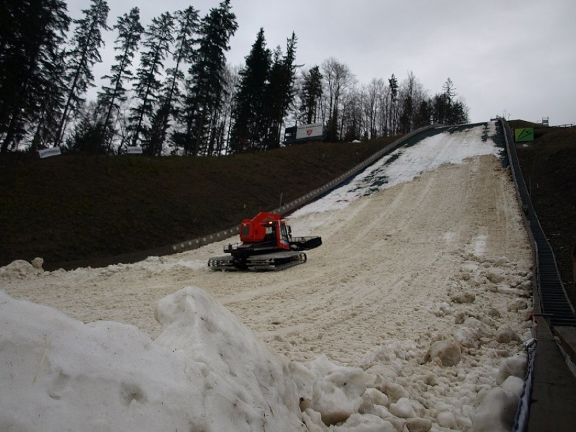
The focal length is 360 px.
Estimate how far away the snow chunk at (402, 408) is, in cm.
327.9
